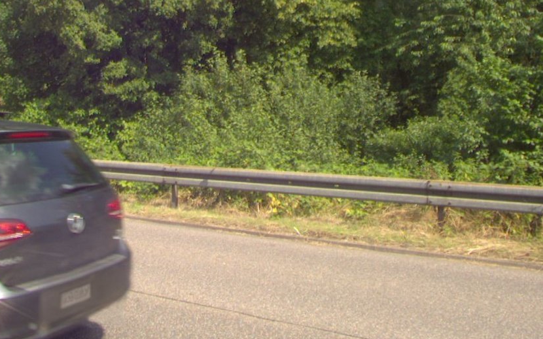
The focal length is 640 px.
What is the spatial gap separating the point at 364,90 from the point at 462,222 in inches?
506

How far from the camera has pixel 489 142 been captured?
12.0 meters

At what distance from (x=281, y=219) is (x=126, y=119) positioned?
43.2 feet

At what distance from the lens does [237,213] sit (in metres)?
10.2

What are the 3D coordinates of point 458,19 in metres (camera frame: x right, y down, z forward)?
(5.86, -4.69, 21.92)

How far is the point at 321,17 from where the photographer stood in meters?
24.1

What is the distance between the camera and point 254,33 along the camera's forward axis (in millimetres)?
25193

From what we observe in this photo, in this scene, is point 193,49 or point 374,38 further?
point 374,38

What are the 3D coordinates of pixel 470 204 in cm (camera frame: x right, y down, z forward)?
(233, 38, 853)

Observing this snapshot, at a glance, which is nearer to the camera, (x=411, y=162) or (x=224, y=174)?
(x=224, y=174)

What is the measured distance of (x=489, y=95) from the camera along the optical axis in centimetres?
1188

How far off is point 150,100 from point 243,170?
453 inches

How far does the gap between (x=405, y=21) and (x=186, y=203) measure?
48.4ft

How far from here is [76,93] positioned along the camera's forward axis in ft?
80.0

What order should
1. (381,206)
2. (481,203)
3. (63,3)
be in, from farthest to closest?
(63,3) > (381,206) > (481,203)

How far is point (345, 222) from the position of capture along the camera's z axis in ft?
31.3

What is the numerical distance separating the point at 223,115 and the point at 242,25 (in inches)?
278

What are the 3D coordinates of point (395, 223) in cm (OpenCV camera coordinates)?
(165, 70, 956)

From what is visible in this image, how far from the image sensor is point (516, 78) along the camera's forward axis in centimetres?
1226

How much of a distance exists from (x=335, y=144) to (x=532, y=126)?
687cm

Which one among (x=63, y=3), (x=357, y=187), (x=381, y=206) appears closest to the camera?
(x=357, y=187)

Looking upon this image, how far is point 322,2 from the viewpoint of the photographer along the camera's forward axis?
2437 cm

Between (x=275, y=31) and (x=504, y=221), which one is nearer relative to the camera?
(x=504, y=221)
